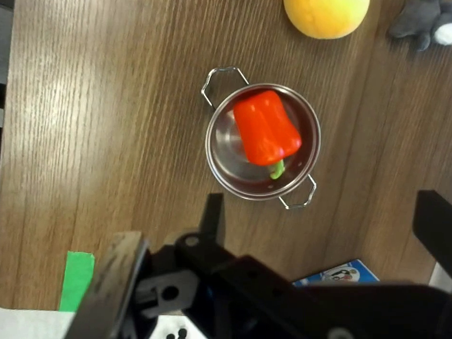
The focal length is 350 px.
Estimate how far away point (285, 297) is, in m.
0.08
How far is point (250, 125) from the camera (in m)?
0.28
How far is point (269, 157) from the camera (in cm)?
27.7
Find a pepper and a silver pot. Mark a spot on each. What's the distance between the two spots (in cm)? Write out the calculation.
Pepper: at (270, 135), depth: about 27.8 cm
Silver pot: at (242, 177), depth: about 32.0 cm
Gap in the image plane: about 4.2 cm
Depth gap = 32.0 - 27.8 = 4.2 cm
Total distance = sqrt(gap in the image plane^2 + depth gap^2) = sqrt(4.2^2 + 4.2^2) = 5.9 cm
